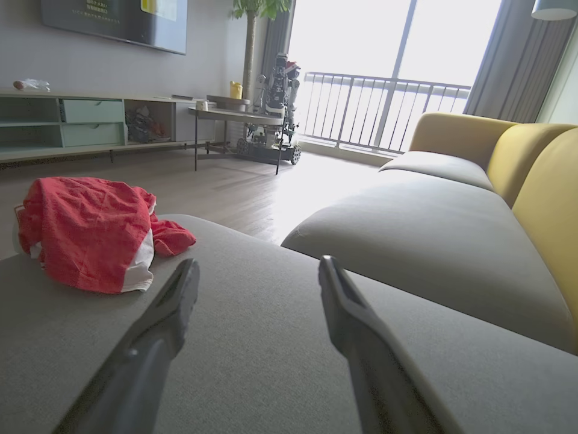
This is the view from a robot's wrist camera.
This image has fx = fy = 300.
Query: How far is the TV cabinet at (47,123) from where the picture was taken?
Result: 5.4 feet
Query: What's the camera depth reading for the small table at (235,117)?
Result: 7.7 feet
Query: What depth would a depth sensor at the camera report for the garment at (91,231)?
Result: 1.1 feet
